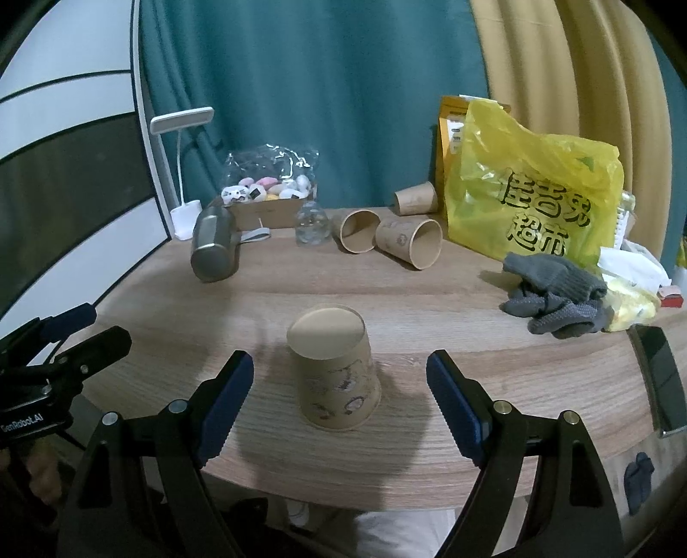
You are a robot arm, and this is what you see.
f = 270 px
Nudging the steel tumbler so it sits further from the image's vertical centre line means moving it which way, left or right? -> left
Would the white lamp survive a crop that discards the left half of the image? -> no
If a box is put right beside the white lamp on its right-hand side in the picture, is it horizontally closer to the brown paper cup than the white lamp is? -> yes
Calling sorted(objects, key=lambda o: o.y) on pixel coordinates with y pointing down, which is first, the steel tumbler or the brown paper cup? -> the steel tumbler
To bring the yellow bag at (532, 193) to the middle of the view, should the image content be dragged right or left? -> left
If a tape measure were stretched from the steel tumbler to the brown paper cup, which way would it unroll in the image, left or right? -> right
